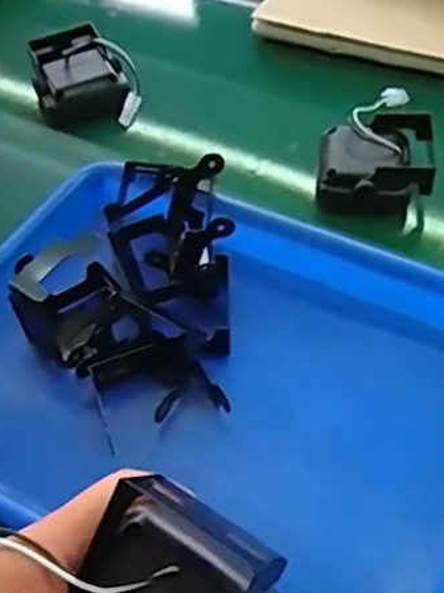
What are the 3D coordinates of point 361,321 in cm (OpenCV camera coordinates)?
(8.6, 1.5, 46.6)

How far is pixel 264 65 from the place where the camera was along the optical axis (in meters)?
0.703

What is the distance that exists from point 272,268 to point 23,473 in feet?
0.643

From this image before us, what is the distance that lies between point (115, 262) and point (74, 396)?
10.5 cm

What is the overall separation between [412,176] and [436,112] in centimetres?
15.1

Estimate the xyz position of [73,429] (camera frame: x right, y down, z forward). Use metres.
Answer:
(-0.086, 0.077, 0.428)

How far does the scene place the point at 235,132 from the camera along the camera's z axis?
760 millimetres

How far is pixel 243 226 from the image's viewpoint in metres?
0.492

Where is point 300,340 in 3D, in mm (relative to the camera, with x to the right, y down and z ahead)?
(48, 27, 462)

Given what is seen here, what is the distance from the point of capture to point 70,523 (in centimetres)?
28.1

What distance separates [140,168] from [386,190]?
17.1 centimetres

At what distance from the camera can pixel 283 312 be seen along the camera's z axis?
0.464 metres

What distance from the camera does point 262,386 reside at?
0.451 meters

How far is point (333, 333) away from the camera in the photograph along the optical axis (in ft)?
1.526

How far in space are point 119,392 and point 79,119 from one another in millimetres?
293

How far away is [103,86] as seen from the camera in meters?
0.601

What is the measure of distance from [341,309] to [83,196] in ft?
0.644

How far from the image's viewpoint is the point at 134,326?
1.455 ft
